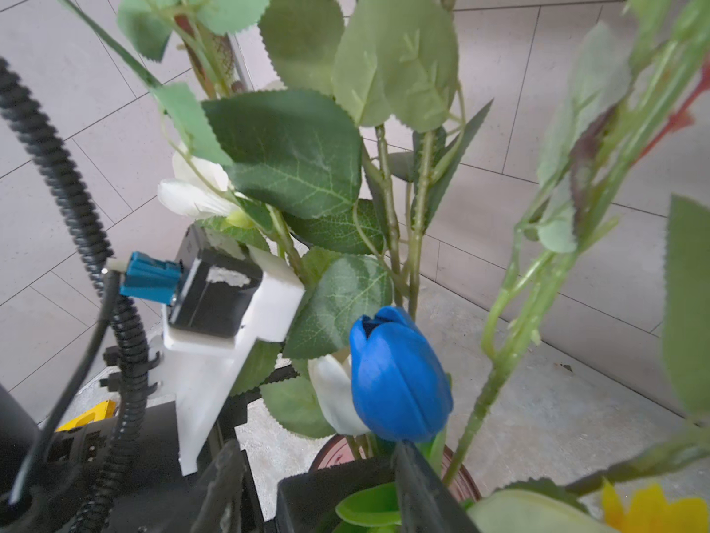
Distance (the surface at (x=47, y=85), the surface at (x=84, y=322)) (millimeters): 373
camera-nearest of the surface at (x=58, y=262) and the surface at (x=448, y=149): surface at (x=448, y=149)
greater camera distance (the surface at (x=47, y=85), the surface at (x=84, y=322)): surface at (x=84, y=322)
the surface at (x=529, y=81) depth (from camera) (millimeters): 265
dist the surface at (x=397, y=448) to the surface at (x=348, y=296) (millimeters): 57
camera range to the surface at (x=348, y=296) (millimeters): 126
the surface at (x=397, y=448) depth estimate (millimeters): 84
